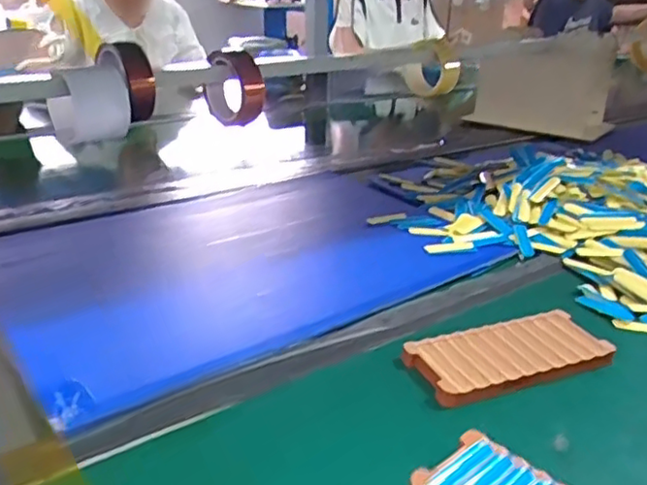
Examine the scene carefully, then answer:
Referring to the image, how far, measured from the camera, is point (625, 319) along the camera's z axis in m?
0.633

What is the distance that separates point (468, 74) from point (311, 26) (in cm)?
71.3

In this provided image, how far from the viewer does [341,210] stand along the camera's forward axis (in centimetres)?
95.1

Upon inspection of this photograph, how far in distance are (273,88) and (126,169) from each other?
0.643 m

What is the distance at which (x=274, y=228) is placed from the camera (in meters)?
0.976

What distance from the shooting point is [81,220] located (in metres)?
0.887

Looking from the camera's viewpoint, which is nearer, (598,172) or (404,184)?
(598,172)

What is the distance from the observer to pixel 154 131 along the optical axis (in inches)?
80.69

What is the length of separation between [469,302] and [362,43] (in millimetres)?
2036

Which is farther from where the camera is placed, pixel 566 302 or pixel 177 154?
pixel 177 154

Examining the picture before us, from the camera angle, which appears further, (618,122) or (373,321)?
(618,122)

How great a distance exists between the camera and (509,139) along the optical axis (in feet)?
4.616

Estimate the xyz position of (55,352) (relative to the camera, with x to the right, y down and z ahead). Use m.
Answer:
(-0.330, 0.136, 0.796)

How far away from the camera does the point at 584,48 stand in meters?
1.326

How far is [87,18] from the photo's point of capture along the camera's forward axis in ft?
6.160

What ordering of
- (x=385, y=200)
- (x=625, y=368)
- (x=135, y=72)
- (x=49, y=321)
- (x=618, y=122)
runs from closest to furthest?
(x=625, y=368)
(x=135, y=72)
(x=49, y=321)
(x=385, y=200)
(x=618, y=122)

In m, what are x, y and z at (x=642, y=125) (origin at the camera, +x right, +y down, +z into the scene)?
(0.716, -0.262, 1.401)

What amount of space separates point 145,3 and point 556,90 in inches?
48.46

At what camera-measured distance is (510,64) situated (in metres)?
1.479

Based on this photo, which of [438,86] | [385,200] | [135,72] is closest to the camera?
[135,72]

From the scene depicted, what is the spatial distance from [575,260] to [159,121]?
61.78 inches

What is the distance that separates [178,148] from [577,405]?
1.749 metres

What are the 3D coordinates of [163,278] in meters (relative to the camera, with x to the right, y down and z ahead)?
(-0.231, 0.053, 0.925)
